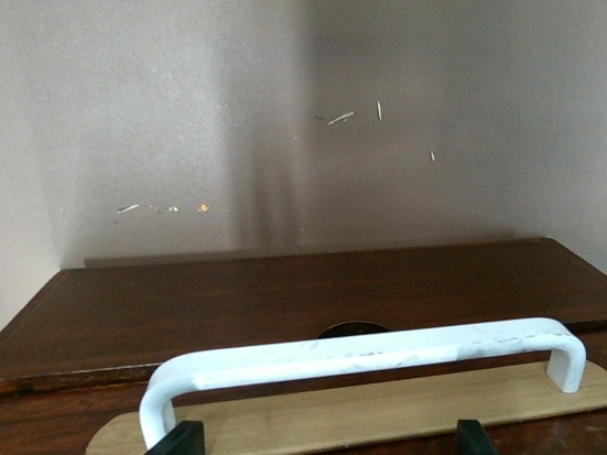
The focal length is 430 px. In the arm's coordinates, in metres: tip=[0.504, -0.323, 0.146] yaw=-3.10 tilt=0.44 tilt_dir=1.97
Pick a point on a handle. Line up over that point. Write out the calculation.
Handle: pixel (294, 360)
Where the gripper would land: (305, 273)
Offset right in the image ≈ -0.009 m
Offset up in the image ≈ 0.040 m (measured in the arm's xy plane; from this camera angle, the point appears below the landing spot)
Image right, in the arm's axes = (cos(yaw), sin(yaw)) = (cos(-3.10), sin(-3.10)) = (-0.999, -0.042)
Image up, in the arm's axes = (-sin(yaw), cos(yaw)) = (0.042, -0.999)
Move = offset right × image right + offset up × image up = -0.009 × (-0.999, -0.042) + 0.040 × (0.042, -0.999) = (0.011, -0.040) m
New position = tip + move = (0.504, -0.323) + (0.011, -0.040) = (0.515, -0.363) m
Distance to move = √(0.011² + (-0.040)²) = 0.041 m
Lined up before moving (within 0.02 m)? 0.041 ≥ 0.02, so no
